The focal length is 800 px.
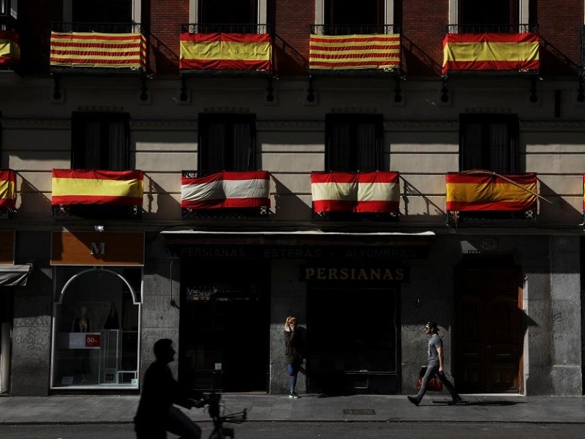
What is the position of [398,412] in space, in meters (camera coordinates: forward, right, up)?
(16.92, 2.25, -4.11)

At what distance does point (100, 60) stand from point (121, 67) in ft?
1.77

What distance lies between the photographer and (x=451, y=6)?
64.3ft

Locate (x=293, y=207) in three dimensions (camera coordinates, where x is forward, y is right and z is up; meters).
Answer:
(19.42, 0.03, 0.29)

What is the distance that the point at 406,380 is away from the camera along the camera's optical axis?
1918cm

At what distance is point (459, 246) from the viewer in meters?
19.3

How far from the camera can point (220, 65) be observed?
18980 millimetres

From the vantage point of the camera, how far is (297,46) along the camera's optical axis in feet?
64.5

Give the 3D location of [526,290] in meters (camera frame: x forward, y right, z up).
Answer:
(19.26, 5.68, -1.73)

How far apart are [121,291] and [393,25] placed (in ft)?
30.7

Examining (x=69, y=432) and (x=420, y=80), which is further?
(x=420, y=80)

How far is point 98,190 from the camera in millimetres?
18882

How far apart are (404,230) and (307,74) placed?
451 centimetres

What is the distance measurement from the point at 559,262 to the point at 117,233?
10.8 m

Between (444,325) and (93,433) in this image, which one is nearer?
(93,433)

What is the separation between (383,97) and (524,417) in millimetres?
8160

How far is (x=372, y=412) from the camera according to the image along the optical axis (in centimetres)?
1695

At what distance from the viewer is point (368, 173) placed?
746 inches

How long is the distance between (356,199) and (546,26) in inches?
253

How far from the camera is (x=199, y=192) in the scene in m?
19.0
